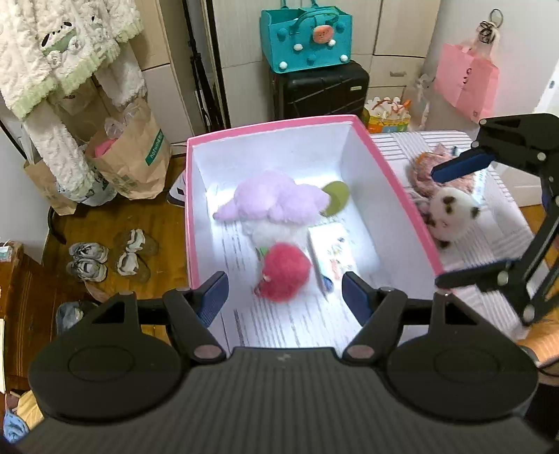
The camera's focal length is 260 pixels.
Prompt: What's the z-distance of the purple plush @ <273, 199> from the camera, in meters?
Response: Approx. 0.256m.

Prompt: Need depth of the black suitcase @ <321, 91> from the camera. (Unit: meters)
Response: Approx. 0.808m.

Prompt: How far away from the viewer does the white tissue pack @ <332, 254> sit, in meters?
Response: Approx. 0.283m.

Prompt: From where the camera is, is the teal bag @ <304, 38> the more distant one compared to the white spotted plush @ <450, 217>?
Response: Yes.

Prompt: Identify whichever of the spot at pixel <284, 126> and the pink box @ <401, 195> lies farther from the camera.
Response: The spot at pixel <284, 126>.

